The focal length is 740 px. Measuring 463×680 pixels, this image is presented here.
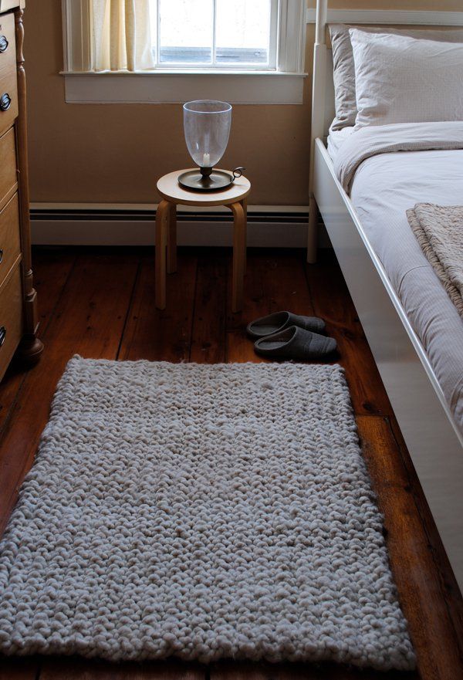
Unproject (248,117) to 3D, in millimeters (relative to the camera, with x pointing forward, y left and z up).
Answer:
(2854, -64, 858)

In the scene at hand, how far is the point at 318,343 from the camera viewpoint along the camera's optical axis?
227 cm

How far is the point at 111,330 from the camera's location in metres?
2.40

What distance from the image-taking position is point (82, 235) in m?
2.98

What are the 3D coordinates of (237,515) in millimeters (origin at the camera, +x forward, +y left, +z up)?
(1621, -13, -384)

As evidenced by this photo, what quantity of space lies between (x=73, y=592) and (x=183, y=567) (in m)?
0.22

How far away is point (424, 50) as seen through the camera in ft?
8.12

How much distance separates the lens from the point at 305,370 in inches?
85.5

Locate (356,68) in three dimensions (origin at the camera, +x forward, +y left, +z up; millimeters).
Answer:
(2566, -433, 943)

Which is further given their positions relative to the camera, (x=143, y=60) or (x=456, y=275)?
(x=143, y=60)

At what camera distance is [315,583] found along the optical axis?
1440mm

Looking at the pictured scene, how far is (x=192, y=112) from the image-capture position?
239cm

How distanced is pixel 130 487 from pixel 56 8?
1.86 metres

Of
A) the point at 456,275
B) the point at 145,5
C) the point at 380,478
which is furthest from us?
the point at 145,5

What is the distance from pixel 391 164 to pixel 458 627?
4.15ft

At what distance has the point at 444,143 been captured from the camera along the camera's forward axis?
2248 mm

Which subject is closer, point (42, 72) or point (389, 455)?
point (389, 455)

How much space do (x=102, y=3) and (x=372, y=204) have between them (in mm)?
1391

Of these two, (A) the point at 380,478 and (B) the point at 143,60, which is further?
(B) the point at 143,60

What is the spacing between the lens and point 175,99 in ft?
9.23

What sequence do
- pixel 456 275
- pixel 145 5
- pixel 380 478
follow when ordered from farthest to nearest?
pixel 145 5 → pixel 380 478 → pixel 456 275

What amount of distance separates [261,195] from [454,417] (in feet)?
6.30

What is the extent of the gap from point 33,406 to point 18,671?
0.84 meters
